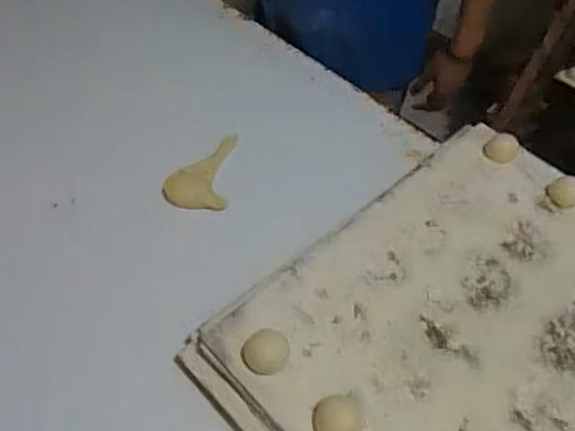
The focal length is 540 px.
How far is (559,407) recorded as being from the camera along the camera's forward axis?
59.7 cm

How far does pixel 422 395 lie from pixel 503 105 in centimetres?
139.4

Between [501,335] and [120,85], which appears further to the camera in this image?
[120,85]

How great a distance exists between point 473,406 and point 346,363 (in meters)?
0.135

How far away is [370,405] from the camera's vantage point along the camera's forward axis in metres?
0.559

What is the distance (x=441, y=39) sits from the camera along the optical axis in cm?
108.3

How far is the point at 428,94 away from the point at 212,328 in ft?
2.437

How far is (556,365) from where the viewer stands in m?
0.630

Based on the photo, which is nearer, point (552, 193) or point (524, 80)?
point (552, 193)

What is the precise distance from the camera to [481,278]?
2.263ft

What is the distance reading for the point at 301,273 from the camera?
0.659 m

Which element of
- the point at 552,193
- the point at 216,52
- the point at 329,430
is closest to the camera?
the point at 329,430

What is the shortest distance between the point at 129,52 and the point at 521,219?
3.013 feet

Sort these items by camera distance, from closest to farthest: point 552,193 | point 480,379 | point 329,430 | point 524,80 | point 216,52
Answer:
point 329,430, point 480,379, point 552,193, point 216,52, point 524,80

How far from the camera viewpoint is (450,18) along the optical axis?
1113 mm

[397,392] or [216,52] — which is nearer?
[397,392]

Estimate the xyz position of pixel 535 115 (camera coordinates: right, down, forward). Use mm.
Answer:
(737, -299, 1691)

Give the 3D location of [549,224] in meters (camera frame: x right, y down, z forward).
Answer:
(0.350, 0.013, 0.763)

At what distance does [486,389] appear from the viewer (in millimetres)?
595

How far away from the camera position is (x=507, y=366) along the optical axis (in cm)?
61.8

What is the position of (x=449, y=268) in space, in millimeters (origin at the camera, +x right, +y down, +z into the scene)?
(200, 67, 692)

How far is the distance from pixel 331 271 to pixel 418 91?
1.948 feet

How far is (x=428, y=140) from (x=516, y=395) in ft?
1.519
